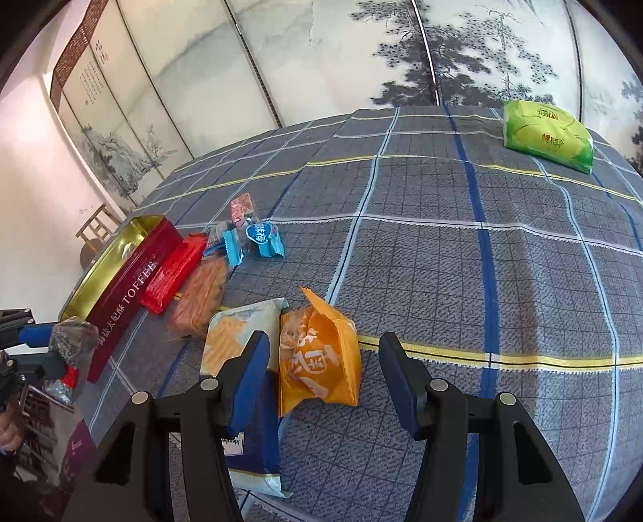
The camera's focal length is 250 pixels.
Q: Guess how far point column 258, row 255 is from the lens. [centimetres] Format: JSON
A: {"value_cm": 22}
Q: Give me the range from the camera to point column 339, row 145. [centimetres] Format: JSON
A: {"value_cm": 34}
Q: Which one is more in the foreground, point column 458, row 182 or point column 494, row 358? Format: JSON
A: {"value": "point column 494, row 358"}
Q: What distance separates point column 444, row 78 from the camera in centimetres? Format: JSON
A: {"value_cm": 42}
